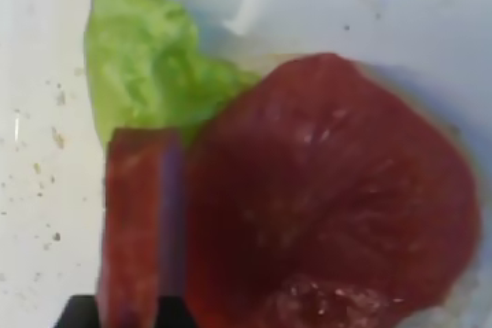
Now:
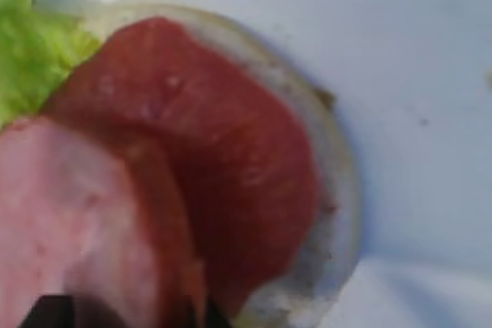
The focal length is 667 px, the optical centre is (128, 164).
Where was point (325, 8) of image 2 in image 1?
[454, 47]
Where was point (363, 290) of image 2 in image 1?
out of view
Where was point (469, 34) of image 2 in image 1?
out of view
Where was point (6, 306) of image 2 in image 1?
hidden
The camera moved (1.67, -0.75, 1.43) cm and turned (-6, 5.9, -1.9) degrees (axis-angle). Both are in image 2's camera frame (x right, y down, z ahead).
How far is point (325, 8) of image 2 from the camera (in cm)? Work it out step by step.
Same point in image 1: (454, 47)
Lens distortion: small
With the camera's turn undone = (454, 47) rotated by (6, -5.9, 1.9) degrees = (384, -10)
Shift in x = 384 − 325 = 59 px
Pixels from centre = 384 − 128 = 256 px
Depth = (focal length × move right − pixels from centre × move ahead) / shift = (667 × 1.67 − 256 × 1.43) / 59 = (1113.89 − 366.08) / 59 = 747.81 / 59 = 12.7 cm
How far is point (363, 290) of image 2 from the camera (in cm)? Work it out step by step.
Same point in image 1: out of view, so can't triangulate
Estimated depth ≈ 15.0 cm
